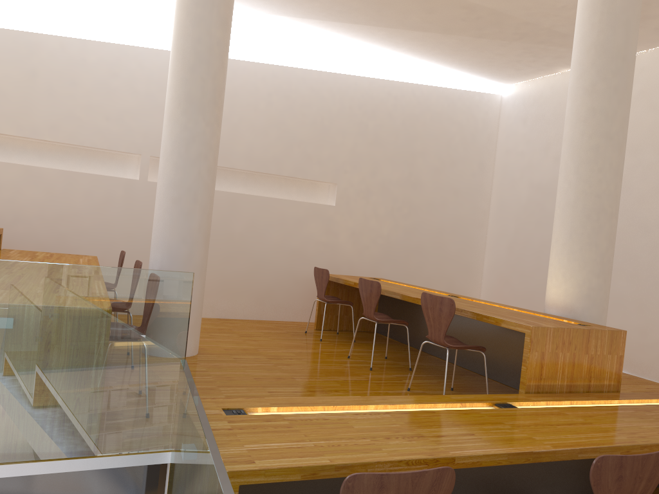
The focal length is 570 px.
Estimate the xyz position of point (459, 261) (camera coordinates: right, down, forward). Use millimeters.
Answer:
(1686, 188, 7422)

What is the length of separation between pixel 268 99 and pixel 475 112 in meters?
2.80

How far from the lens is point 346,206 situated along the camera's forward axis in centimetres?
675

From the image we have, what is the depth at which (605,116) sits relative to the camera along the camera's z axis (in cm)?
398

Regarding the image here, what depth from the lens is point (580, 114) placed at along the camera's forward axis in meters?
4.07

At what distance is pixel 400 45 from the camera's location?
6.36m

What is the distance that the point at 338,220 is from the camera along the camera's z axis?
22.0 feet

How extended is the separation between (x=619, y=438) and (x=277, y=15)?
500 cm

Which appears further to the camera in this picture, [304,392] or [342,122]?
[342,122]

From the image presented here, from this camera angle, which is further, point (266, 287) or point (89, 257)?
point (266, 287)

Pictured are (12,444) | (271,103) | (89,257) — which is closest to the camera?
(12,444)

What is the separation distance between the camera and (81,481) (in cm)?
252

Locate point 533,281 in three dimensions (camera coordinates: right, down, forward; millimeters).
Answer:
(2406, 405, 6719)

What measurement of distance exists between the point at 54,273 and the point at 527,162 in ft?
19.8

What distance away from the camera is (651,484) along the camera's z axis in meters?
2.12

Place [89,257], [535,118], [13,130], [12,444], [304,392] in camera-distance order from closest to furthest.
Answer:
1. [12,444]
2. [304,392]
3. [89,257]
4. [13,130]
5. [535,118]

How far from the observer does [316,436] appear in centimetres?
215

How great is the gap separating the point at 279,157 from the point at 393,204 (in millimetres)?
1549

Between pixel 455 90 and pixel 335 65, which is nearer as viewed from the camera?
pixel 335 65

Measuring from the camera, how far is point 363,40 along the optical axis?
636cm

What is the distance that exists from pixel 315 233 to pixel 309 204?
341 mm

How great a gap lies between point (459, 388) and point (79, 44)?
472cm

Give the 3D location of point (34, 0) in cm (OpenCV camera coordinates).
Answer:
(-283, -237, 547)
